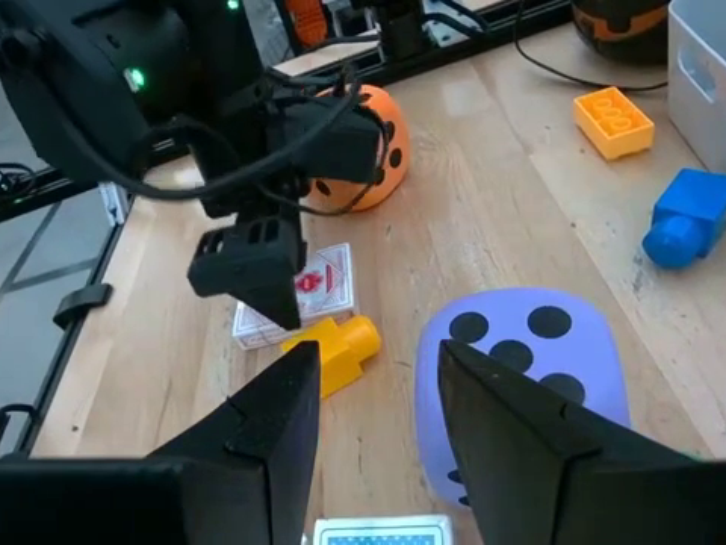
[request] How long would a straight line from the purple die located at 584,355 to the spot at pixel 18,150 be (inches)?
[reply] 138.9
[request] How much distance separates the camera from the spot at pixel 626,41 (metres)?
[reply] 0.425
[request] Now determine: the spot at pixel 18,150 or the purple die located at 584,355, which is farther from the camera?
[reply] spot at pixel 18,150
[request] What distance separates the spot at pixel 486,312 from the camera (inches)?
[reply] 8.6
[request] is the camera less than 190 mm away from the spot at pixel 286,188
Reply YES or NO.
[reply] NO
